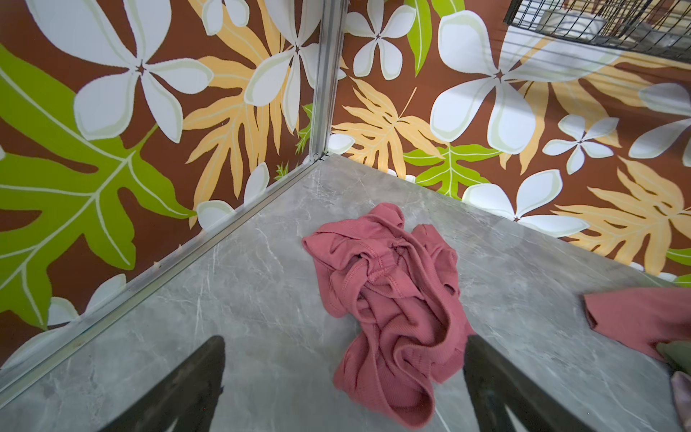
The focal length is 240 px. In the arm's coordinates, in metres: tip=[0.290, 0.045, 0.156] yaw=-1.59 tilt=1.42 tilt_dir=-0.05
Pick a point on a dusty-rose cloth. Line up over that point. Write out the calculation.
Dusty-rose cloth: at (617, 314)
Where the gripper would land: below the image
Offset right in the image: about 0.398 m
Offset up in the image: about 0.140 m
Image right, in the arm's axes = (cos(yaw), sin(yaw)) = (cos(-1.59), sin(-1.59)) = (-0.019, -1.000)
Image up, in the arm's axes = (-sin(yaw), cos(yaw)) = (1.000, -0.019)
Move = offset right * image right + offset up * image up = 0.398 * (-0.019, -1.000) + 0.140 * (1.000, -0.019) = (0.132, -0.401) m
Goal = tip + move = (0.290, 0.045) + (0.132, -0.401) = (0.422, -0.356) m
Length of the move = sqrt(0.132^2 + (-0.401)^2) = 0.422 m
Already lined up (within 0.02 m)? 0.422 >= 0.02, so no
